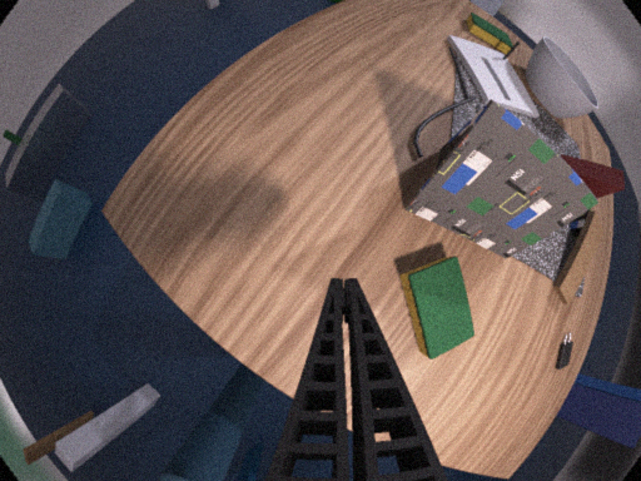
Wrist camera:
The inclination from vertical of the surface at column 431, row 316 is 90 degrees.
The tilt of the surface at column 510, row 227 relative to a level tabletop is 73 degrees.
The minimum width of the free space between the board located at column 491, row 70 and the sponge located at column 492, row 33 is 1.7in.
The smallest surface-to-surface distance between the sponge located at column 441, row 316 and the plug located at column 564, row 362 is 10.4in.
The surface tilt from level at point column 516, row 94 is 0 degrees.
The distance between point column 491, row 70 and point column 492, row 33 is 6.2in.
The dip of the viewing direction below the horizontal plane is 82 degrees.
